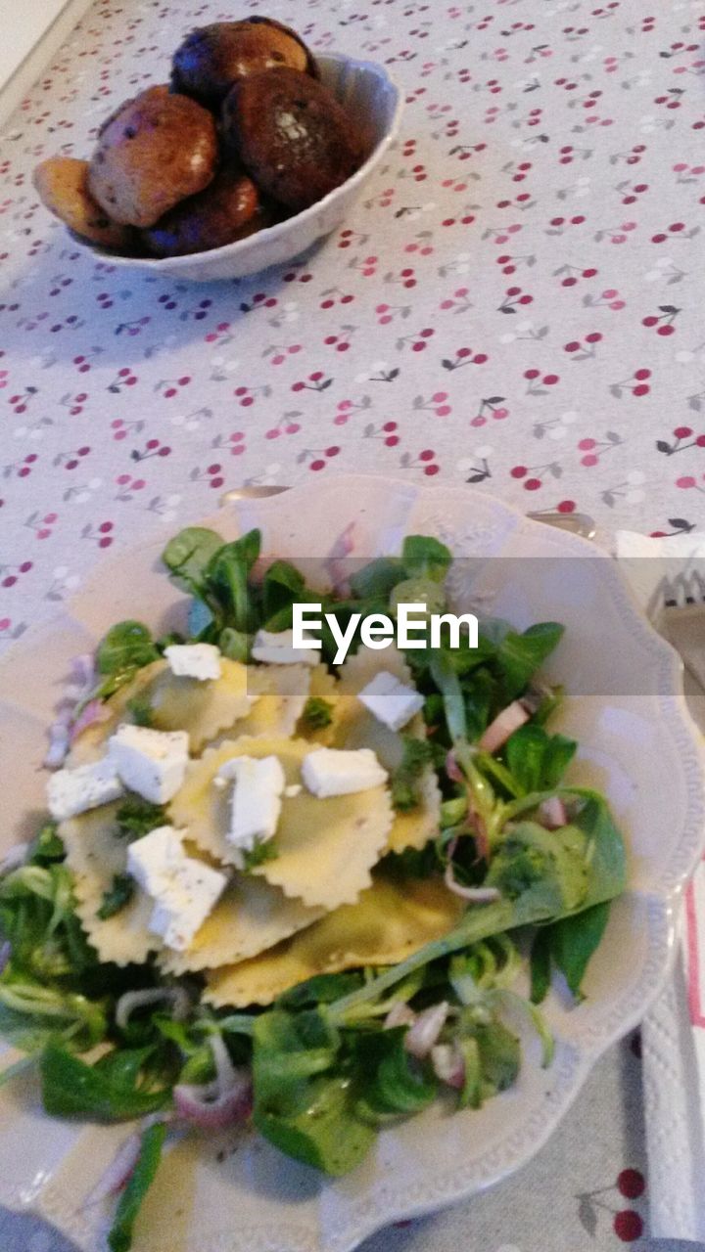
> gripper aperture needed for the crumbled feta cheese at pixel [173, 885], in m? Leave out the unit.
0.022
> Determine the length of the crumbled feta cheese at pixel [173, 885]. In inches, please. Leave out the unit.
1.3
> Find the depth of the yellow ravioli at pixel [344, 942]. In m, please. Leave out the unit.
0.362
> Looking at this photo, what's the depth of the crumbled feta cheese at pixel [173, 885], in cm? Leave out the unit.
36.5
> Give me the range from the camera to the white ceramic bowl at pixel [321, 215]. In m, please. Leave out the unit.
0.555
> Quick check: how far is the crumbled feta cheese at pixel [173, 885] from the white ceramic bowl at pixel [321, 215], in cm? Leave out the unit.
32.1
